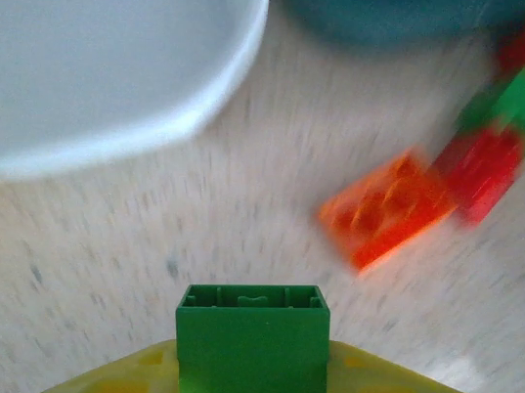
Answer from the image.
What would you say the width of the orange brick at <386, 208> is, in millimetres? 30 millimetres
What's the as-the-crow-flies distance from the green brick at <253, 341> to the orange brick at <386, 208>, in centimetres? 10 centimetres
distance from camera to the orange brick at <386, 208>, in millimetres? 156 millimetres
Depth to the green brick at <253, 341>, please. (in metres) 0.08 metres
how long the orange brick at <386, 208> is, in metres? 0.05 metres
